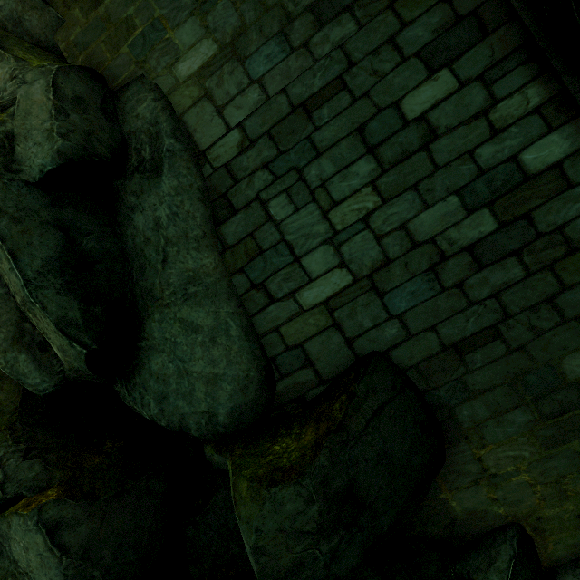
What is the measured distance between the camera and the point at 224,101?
17.3 feet

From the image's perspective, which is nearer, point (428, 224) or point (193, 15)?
point (428, 224)

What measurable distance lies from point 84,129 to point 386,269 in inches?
230

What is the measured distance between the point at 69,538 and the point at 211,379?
369 cm

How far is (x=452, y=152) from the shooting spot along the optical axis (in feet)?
15.3

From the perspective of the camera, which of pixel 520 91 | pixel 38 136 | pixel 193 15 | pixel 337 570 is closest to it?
pixel 337 570

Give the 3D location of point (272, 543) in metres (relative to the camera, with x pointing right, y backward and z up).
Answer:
(-0.23, -3.74, -3.26)

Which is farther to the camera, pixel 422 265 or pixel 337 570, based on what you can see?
pixel 422 265

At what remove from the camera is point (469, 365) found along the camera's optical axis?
15.8 ft

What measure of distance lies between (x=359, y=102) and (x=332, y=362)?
4492mm

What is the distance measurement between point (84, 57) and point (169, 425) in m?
7.37

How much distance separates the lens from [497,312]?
4.69 metres

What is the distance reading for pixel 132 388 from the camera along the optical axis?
5.43 meters

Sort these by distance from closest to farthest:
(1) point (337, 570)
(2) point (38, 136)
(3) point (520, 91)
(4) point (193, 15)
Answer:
(1) point (337, 570) < (3) point (520, 91) < (2) point (38, 136) < (4) point (193, 15)

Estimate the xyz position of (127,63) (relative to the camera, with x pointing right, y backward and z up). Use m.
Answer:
(-3.14, -5.59, 4.36)

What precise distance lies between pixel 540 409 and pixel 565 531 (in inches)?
81.6

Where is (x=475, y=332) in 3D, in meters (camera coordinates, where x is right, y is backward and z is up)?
(3.05, -4.77, -0.69)

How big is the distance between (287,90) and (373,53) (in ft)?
4.93

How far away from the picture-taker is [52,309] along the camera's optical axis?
4.66 meters

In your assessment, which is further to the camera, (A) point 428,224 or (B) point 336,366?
(B) point 336,366

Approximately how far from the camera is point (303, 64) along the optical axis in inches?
196

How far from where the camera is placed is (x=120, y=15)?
554cm

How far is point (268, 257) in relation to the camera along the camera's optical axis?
534cm
